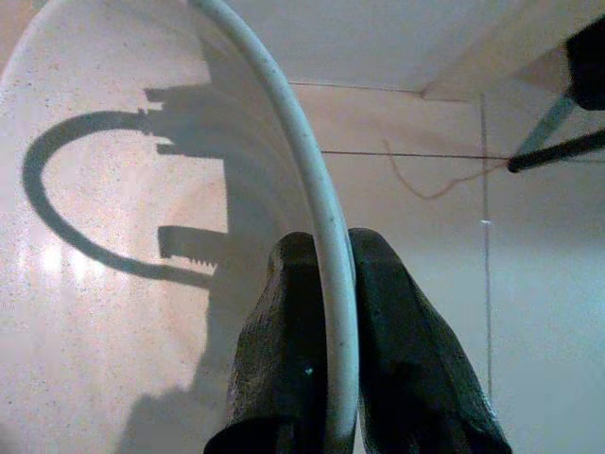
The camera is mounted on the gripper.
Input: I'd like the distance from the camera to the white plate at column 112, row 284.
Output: approximately 14.2 centimetres
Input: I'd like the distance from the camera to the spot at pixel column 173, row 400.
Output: approximately 13.4 centimetres
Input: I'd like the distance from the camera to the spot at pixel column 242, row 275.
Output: approximately 13.0 centimetres
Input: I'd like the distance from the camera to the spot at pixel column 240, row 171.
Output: approximately 12.5 centimetres
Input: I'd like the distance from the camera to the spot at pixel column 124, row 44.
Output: approximately 11.4 centimetres
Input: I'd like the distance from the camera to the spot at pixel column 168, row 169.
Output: approximately 13.6 centimetres
